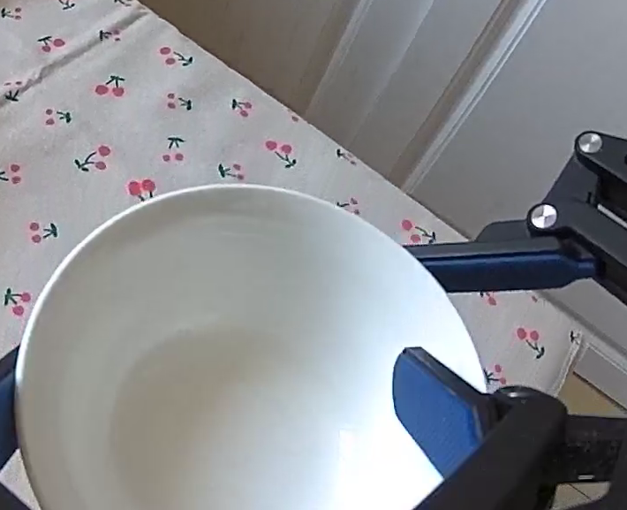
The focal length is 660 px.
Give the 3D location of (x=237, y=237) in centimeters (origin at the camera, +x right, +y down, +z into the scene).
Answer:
(-1.9, -0.4, 16.3)

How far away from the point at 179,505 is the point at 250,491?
1.9 cm

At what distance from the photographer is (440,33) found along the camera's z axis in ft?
2.161

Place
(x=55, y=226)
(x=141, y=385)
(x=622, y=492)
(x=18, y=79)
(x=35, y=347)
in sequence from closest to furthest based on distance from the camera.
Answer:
(x=622, y=492) → (x=35, y=347) → (x=141, y=385) → (x=55, y=226) → (x=18, y=79)

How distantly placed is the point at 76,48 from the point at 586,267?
0.873 ft

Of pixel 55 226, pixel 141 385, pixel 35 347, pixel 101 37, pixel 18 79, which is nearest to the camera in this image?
pixel 35 347

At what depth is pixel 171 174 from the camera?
0.291 m

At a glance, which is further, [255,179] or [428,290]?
[255,179]

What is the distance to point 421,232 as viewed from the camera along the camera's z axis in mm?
322

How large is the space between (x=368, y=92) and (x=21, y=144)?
1.791ft

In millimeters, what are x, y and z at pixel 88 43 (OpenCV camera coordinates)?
(-115, -109, 314)

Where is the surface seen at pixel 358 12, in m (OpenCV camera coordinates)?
(0.054, -0.267, 0.700)

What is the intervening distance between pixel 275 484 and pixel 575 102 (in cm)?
58.5

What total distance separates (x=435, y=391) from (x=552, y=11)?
560 mm

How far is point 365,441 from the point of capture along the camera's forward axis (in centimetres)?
16.8

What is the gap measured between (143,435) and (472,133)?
64.1cm

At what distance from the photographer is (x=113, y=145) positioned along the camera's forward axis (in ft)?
0.946

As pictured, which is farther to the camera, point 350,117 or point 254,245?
point 350,117

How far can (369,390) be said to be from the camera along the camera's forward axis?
0.567 ft

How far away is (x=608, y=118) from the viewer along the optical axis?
2.033 ft

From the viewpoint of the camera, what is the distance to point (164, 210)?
0.490 ft

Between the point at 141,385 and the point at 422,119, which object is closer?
the point at 141,385

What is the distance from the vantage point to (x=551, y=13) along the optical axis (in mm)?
580
